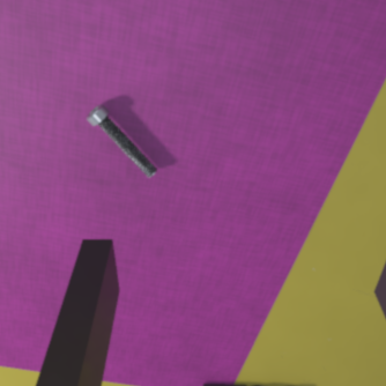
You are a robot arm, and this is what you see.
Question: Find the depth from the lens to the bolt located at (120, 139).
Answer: 23.8 cm

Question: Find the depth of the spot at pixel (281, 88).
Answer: 22.7 cm

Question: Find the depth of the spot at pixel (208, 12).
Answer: 20.6 cm

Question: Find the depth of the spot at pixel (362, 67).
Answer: 21.9 cm

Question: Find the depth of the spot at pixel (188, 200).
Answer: 27.1 cm

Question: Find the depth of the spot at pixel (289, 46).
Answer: 21.4 cm

